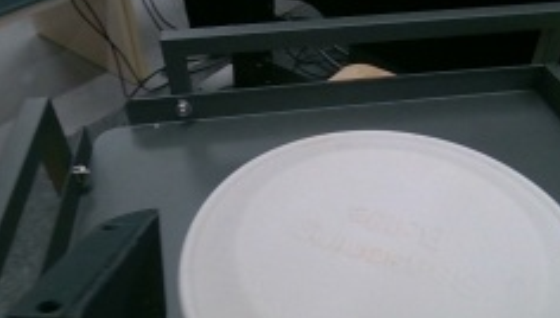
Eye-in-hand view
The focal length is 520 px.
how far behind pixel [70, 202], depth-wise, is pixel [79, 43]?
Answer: Roughly 63.2 inches
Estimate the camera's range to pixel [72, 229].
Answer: Roughly 10.4 inches
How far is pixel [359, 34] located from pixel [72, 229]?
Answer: Roughly 7.5 inches
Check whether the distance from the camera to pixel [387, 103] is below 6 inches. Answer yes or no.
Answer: No
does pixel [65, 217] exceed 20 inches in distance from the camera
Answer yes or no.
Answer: No
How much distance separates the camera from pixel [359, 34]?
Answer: Roughly 12.1 inches
